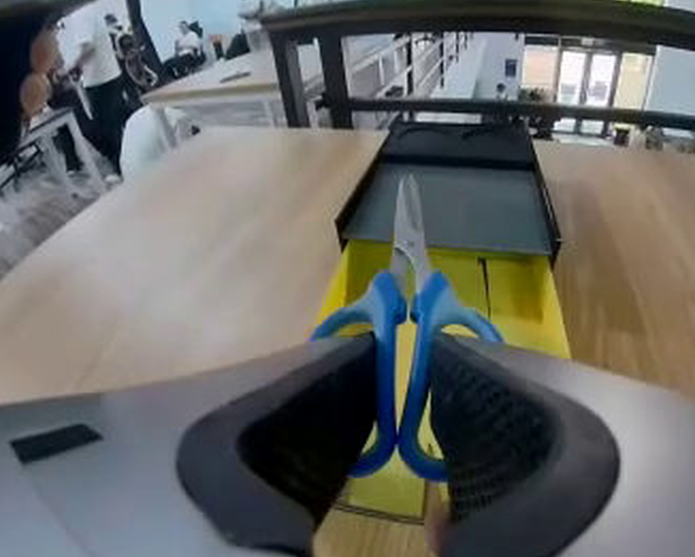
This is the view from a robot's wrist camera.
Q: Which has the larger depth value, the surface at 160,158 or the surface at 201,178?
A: surface at 160,158
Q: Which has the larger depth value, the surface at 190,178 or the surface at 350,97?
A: surface at 350,97
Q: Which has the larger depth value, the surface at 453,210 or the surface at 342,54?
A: surface at 342,54
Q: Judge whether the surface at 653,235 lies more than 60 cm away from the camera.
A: nope
